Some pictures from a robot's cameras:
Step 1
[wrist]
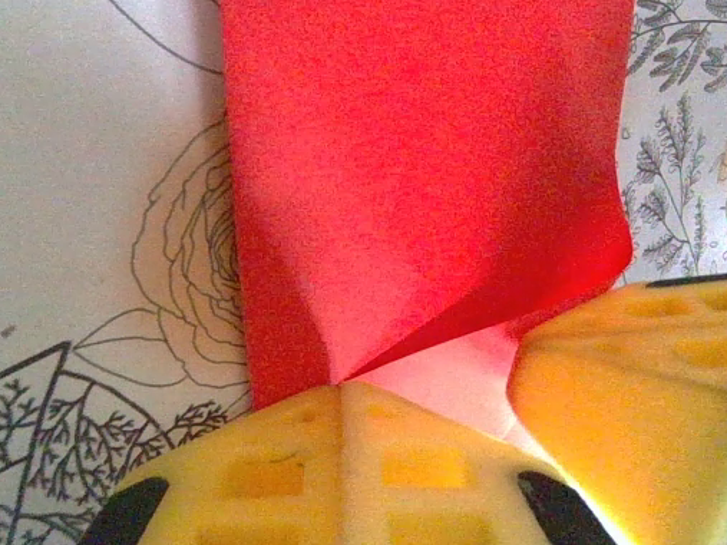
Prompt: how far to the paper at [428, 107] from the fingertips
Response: 5.2 cm

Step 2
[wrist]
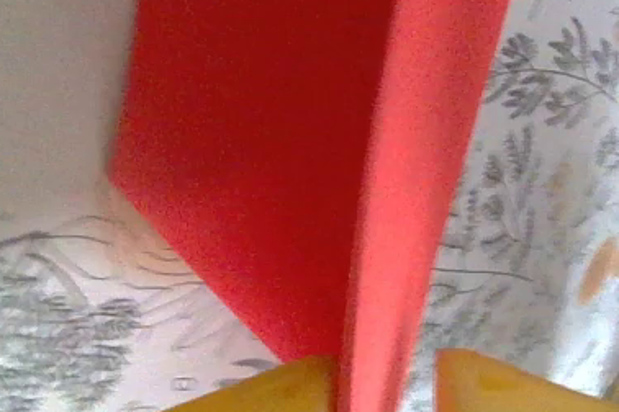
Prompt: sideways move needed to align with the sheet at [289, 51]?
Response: 1.4 cm left

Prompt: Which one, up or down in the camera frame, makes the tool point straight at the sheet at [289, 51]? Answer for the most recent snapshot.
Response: Up

